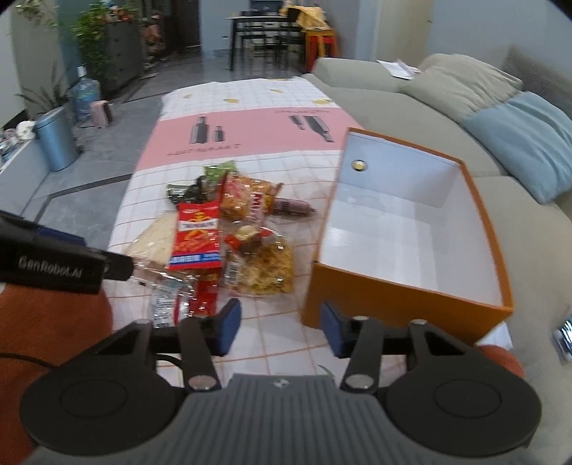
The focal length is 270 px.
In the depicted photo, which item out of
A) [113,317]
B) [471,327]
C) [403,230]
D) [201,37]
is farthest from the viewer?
[201,37]

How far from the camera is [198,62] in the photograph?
3.376 meters

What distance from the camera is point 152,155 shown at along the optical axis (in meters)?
0.547

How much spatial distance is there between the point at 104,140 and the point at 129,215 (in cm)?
164.2

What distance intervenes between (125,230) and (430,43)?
2.054 metres

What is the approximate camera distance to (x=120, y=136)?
60.14 inches

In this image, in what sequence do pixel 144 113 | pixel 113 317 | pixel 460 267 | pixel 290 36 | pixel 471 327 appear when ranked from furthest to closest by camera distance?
1. pixel 290 36
2. pixel 144 113
3. pixel 460 267
4. pixel 113 317
5. pixel 471 327

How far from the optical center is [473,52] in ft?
3.018

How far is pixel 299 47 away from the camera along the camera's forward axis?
3.059 metres

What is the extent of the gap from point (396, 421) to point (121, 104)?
2992 millimetres

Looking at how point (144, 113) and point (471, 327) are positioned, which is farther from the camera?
point (144, 113)

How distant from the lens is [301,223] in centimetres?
40.6

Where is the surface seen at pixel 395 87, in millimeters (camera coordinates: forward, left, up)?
(1052, -543, 742)

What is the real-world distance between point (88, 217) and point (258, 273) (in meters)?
1.090

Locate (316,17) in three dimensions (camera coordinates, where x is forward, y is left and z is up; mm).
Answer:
(2182, -378, 2491)

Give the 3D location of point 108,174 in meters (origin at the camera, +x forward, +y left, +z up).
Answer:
(1.200, 0.949, 0.366)

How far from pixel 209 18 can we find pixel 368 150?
498.3 cm

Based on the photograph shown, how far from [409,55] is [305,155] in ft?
8.686

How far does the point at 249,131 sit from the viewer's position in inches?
24.45

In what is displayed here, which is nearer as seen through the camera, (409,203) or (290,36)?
(409,203)

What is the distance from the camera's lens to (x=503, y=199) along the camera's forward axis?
1.598ft

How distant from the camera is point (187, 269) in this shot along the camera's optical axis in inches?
11.19

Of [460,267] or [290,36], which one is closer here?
[460,267]
